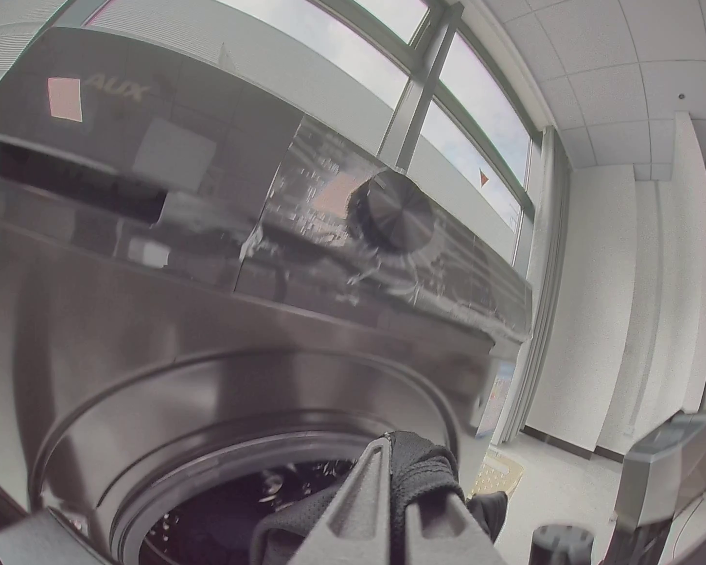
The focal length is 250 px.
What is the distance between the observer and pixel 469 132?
4.145 ft

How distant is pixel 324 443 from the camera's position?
0.531 ft

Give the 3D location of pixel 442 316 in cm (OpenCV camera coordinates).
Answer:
(7.3, 2.7, 19.6)

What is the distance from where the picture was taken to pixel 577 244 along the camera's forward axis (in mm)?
1716

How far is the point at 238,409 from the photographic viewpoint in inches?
5.43

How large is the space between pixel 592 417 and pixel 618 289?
1076 mm

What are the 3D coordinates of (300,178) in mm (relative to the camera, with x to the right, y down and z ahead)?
(-29, -56, 135)

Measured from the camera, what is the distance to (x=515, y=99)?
1.584m

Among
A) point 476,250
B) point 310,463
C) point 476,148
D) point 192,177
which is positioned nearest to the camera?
point 192,177

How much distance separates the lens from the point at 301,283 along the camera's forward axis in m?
0.144

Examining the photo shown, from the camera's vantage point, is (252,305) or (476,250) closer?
(252,305)

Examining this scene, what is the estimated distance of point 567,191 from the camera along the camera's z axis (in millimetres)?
1818

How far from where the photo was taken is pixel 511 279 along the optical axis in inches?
10.53

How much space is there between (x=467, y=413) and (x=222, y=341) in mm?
255

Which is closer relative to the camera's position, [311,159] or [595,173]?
[311,159]

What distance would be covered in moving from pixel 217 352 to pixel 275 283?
0.160 feet

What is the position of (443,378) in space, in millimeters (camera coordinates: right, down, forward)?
(82, 87, 212)

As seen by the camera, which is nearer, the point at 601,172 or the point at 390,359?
the point at 390,359

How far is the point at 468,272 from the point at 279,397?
0.183 m

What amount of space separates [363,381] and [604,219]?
2.686 meters

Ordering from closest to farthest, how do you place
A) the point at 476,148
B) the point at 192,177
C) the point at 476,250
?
the point at 192,177 → the point at 476,250 → the point at 476,148

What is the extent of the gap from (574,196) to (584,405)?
1.920 m

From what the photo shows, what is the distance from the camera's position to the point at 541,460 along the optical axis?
4.066ft
